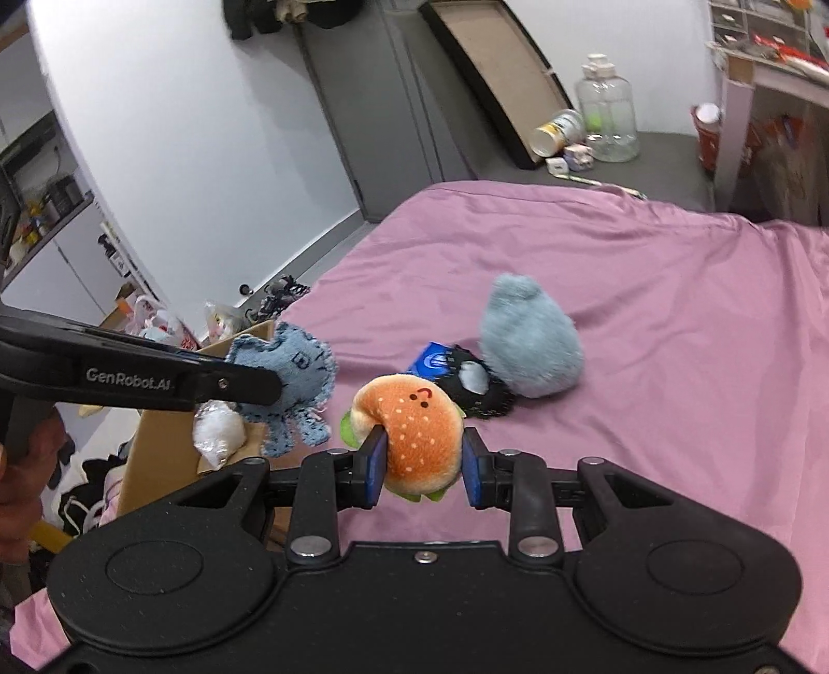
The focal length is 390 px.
(1) how far is it the grey furry plush at <531, 345> to the blue tissue pack at <430, 366>
Report lengths in millimetres.
Solution: 103 millimeters
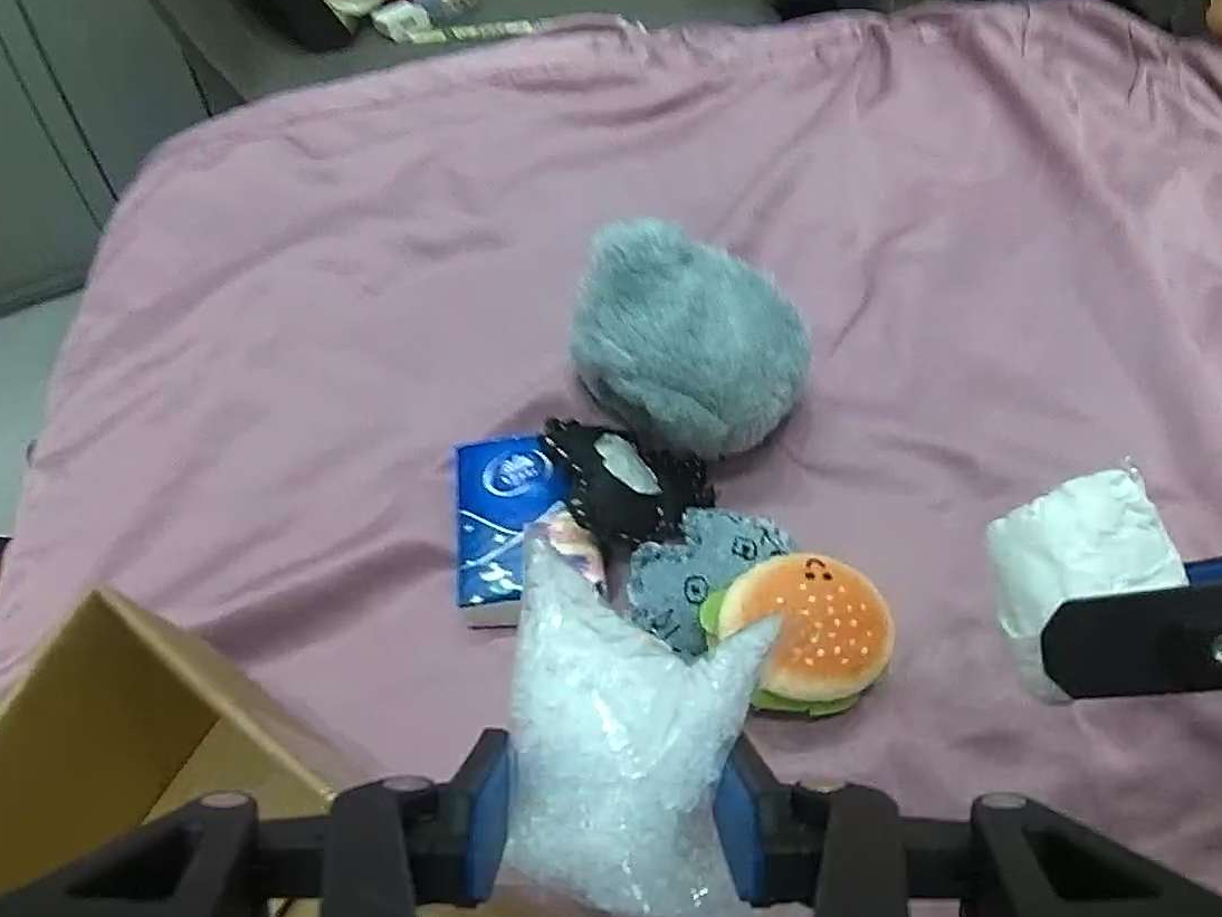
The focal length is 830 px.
(2) how far is it the mauve sheet at <1052, 236> to the cardboard box at <127, 720>
Report lengths in millimetres.
Solution: 475 millimeters
